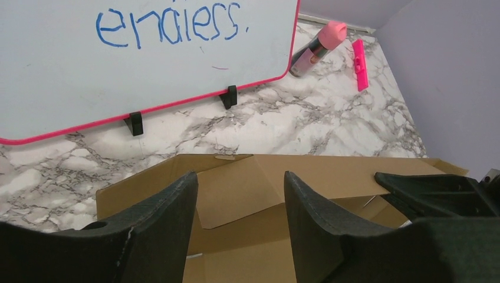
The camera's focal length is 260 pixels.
Operator: Out of the pink-capped bottle and the cardboard at <240, 249>, which is closer to where the gripper's fingertips are?
Robot: cardboard
Operator: The whiteboard at <105, 59> is fixed. To meet it, should the pink-capped bottle go farther from the camera or closer to the camera? Reply with one of those two words.
Robot: closer
Operator: On the screen, to get to the whiteboard at <105, 59>, which vertical direction does the cardboard at <240, 249> need to take?
Robot: up
